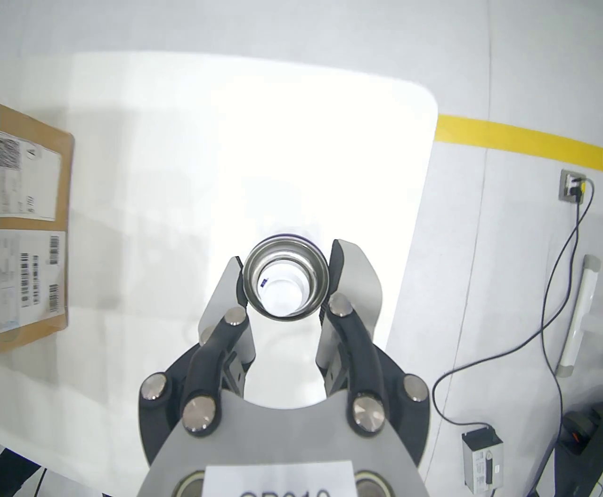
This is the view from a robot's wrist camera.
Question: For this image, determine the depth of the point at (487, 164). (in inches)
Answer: I'd say 30.2 in.

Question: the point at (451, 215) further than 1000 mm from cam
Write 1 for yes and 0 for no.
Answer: 0

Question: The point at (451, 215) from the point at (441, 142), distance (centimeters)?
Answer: 26.1 cm

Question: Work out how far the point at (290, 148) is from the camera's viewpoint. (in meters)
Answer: The point at (290, 148) sits about 0.243 m away.

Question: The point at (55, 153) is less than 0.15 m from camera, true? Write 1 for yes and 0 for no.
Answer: 0

